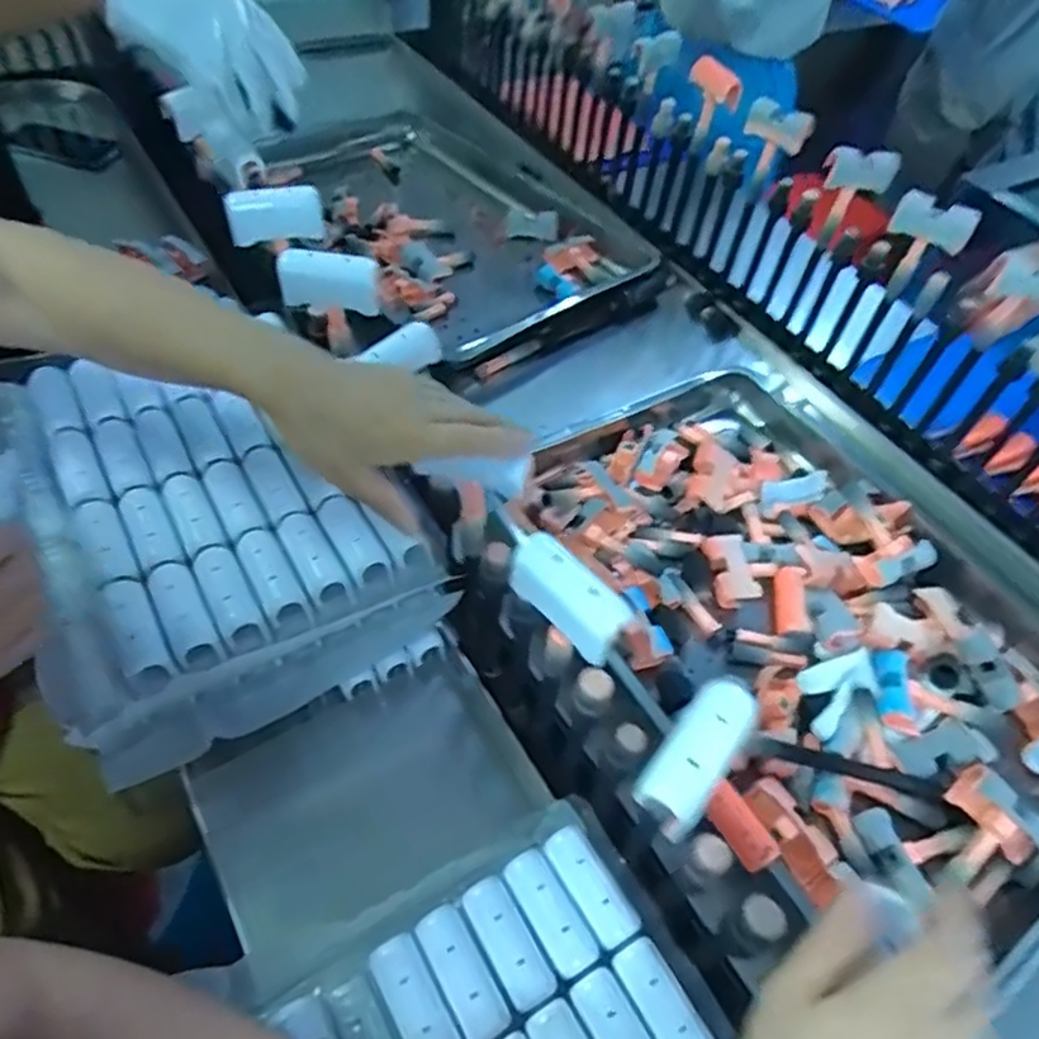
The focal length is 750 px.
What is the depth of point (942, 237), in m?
0.81
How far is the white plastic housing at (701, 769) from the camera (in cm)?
37.3
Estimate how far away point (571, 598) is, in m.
0.43
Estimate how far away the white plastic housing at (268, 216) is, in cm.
68.1
